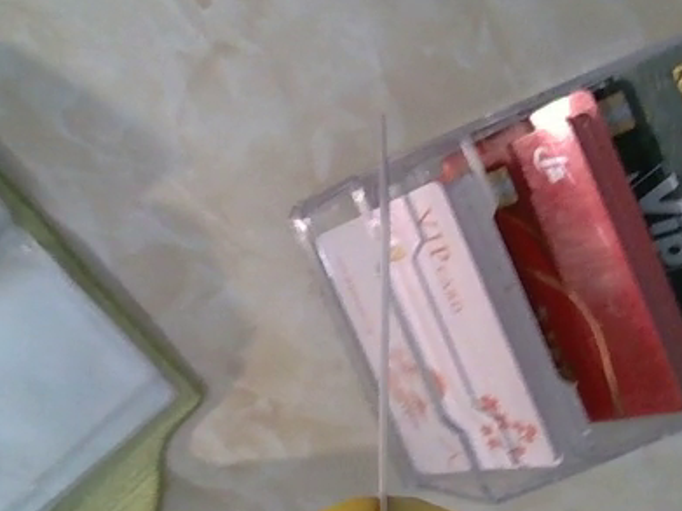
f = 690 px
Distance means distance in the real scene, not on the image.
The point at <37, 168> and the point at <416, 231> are 5 inches apart.
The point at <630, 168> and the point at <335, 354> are 4 inches apart.
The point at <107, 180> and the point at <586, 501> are 8 inches apart.
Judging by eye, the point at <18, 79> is 9 inches from the camera.
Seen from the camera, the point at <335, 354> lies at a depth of 9 inches.
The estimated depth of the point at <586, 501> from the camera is 9 inches.
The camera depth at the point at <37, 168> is 9 inches.
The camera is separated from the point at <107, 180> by 9 inches.
